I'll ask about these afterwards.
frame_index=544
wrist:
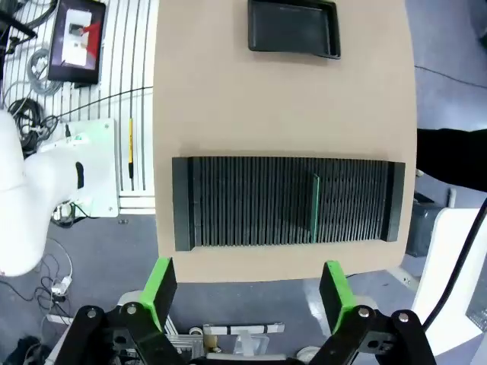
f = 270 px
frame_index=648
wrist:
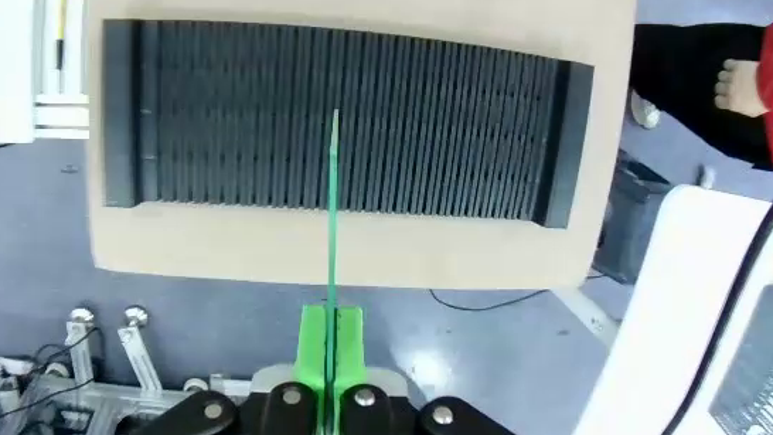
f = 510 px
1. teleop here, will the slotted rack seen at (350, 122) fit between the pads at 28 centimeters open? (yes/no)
Yes
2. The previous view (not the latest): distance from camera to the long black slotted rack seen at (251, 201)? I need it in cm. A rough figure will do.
Somewhere near 52 centimeters.
